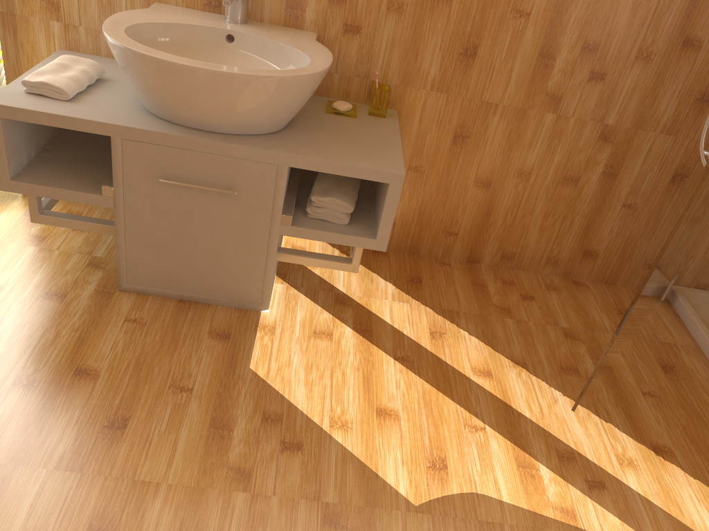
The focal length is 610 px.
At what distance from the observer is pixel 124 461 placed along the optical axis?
1467mm

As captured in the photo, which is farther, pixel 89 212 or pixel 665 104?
pixel 89 212

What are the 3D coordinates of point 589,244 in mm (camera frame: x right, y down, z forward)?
(931, -84, 2431)

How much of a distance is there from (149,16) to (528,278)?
1656mm

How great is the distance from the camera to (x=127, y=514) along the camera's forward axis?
1.36 meters

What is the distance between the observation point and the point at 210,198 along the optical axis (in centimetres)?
177

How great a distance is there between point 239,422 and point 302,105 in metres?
0.90

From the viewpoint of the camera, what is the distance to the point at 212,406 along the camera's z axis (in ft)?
5.41

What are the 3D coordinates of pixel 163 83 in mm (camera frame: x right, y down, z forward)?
(-491, -469, 1579)

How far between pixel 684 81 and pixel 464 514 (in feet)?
5.20

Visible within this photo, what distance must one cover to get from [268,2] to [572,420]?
1598mm

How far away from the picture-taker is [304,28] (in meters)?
1.97

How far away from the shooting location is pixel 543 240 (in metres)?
2.42

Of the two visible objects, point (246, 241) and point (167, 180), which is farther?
point (246, 241)

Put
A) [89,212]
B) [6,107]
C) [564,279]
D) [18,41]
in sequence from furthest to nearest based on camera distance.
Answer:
[564,279], [89,212], [18,41], [6,107]

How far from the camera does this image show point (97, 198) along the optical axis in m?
1.77

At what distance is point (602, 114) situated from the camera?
83.7 inches

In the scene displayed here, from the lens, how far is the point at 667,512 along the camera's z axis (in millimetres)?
1636

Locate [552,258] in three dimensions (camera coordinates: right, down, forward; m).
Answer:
(0.80, -0.03, 2.47)

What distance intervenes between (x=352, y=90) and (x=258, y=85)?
0.58 m

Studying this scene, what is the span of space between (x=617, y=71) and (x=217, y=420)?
1680 mm

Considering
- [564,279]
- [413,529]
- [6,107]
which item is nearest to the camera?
[413,529]

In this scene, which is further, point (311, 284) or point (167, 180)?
point (311, 284)
